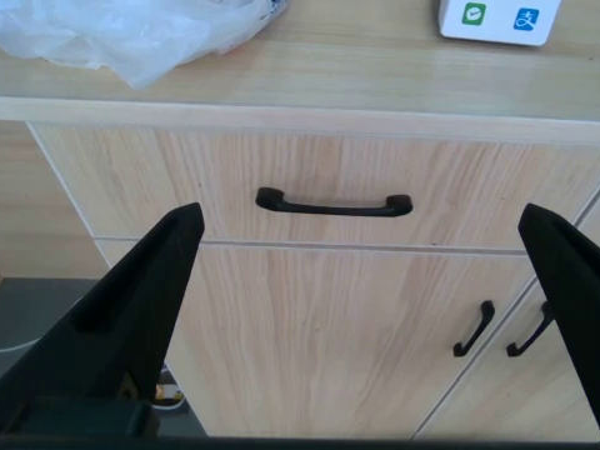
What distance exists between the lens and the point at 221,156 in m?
0.334

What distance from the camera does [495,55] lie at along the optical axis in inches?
12.83

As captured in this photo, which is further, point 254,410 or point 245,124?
point 254,410

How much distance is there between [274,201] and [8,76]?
0.214 meters

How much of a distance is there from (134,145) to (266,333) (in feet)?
1.008

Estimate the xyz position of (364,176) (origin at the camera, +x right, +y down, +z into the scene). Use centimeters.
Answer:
(5.4, -4.0, 34.2)

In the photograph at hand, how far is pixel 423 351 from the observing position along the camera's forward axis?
578 millimetres

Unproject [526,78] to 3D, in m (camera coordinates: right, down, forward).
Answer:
(0.175, -0.114, 0.303)

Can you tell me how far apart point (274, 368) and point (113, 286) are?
22.10 inches

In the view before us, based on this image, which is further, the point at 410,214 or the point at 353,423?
the point at 353,423

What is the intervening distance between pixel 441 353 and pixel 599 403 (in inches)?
21.24

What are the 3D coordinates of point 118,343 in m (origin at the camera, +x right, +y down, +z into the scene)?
(-0.034, 0.022, 0.079)

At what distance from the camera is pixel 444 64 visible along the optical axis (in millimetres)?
313

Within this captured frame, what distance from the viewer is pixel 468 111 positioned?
288mm

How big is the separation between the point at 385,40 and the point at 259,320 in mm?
355

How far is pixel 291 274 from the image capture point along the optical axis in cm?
45.9

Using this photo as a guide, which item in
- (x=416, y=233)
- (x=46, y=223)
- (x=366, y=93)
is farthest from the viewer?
(x=46, y=223)

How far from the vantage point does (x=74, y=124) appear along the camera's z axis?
31.9 centimetres

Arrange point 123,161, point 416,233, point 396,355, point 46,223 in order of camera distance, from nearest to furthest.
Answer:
1. point 123,161
2. point 416,233
3. point 396,355
4. point 46,223

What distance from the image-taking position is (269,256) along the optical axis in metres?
0.437

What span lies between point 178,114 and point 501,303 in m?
0.425

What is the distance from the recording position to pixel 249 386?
67.2cm

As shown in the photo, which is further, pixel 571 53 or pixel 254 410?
pixel 254 410
